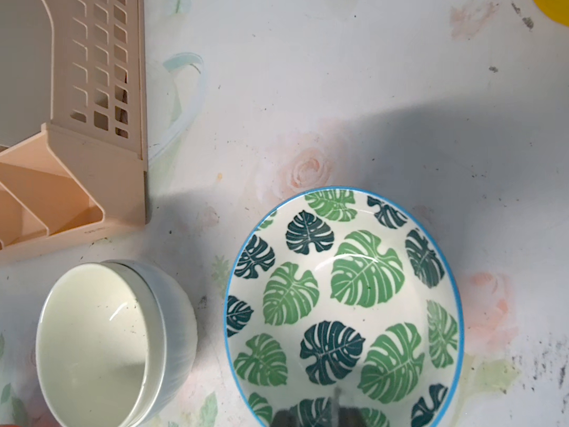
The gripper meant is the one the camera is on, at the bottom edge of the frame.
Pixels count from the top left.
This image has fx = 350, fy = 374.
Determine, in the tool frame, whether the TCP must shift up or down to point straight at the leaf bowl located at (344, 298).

You'd move down.

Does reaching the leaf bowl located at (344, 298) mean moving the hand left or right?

It's right for the leaf bowl located at (344, 298).

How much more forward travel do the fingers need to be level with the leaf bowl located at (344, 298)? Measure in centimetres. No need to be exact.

Close to 12 centimetres.

